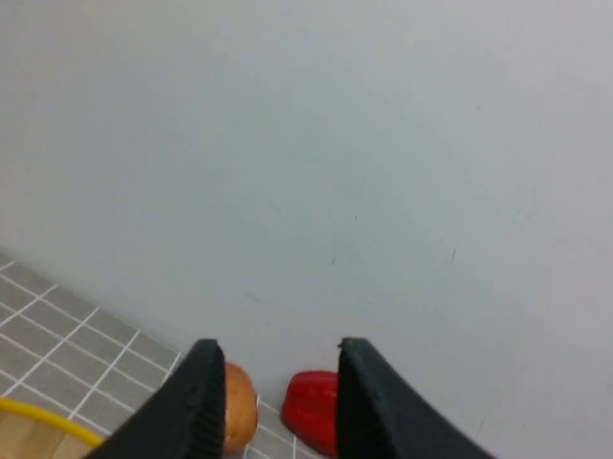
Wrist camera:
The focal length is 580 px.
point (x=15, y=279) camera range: 39.6 centimeters
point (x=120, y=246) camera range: 42.4 centimeters
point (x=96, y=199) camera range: 41.5 centimeters
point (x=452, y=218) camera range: 38.5 centimeters
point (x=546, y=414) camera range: 43.0 centimeters
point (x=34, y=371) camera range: 33.5 centimeters
